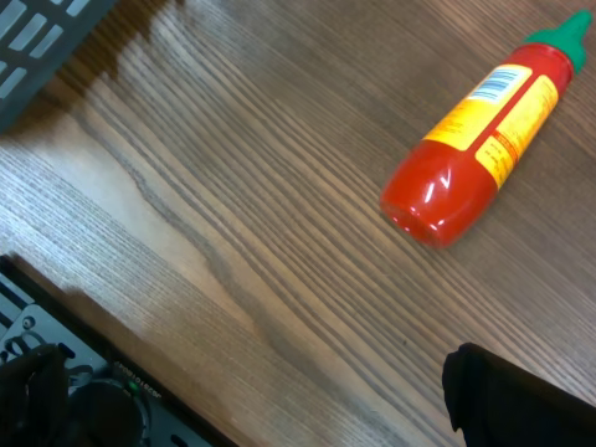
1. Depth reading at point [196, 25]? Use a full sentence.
Relative to the camera, point [196, 25] sits at a depth of 29.8 cm.
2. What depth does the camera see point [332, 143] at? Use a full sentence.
In this image, the depth of point [332, 143] is roughly 31.0 cm.
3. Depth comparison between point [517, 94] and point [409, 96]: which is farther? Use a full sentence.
From the camera's viewpoint, the farther of point [517, 94] and point [409, 96] is point [409, 96].
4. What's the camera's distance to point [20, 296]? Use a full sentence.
The depth of point [20, 296] is 29.3 cm.
